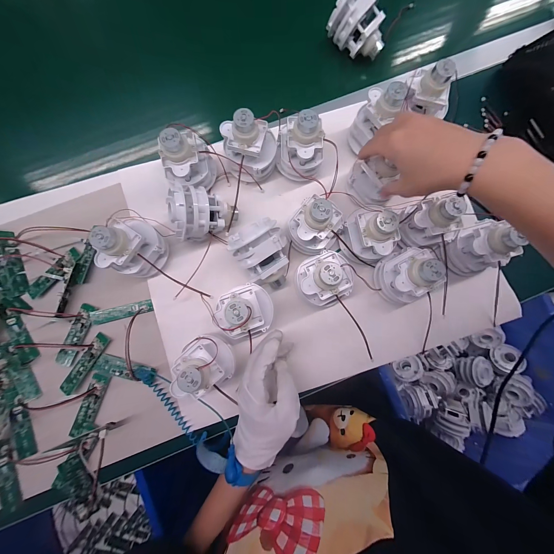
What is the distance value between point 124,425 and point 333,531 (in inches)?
10.72

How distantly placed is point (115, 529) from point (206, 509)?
0.630 metres

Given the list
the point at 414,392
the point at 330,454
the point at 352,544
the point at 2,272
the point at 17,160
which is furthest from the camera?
the point at 17,160

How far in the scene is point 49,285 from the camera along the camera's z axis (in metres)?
0.323

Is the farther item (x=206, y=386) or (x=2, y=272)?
(x=2, y=272)

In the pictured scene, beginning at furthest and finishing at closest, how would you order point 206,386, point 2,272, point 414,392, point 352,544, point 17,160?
1. point 17,160
2. point 414,392
3. point 2,272
4. point 206,386
5. point 352,544

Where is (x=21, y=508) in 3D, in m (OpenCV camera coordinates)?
(-0.321, 0.290, 0.297)

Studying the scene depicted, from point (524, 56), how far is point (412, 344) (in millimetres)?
454

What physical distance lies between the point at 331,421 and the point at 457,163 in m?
0.340

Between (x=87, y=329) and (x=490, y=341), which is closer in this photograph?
(x=87, y=329)

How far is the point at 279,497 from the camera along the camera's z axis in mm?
235

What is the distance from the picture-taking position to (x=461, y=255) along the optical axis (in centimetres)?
30.6

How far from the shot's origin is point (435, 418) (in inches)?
22.64

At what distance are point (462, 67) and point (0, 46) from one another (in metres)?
1.488

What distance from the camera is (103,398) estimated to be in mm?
310

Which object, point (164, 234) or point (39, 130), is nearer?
point (164, 234)

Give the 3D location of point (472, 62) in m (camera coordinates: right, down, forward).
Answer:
(0.351, -0.384, 0.423)

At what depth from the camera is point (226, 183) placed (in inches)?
13.75

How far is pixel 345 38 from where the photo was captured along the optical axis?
35.0 cm

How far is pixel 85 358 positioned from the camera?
1.019 ft

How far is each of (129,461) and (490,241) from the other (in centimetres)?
52.5

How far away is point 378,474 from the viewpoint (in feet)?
0.741

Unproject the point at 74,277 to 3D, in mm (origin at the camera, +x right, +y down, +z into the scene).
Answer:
(-270, 1, 314)
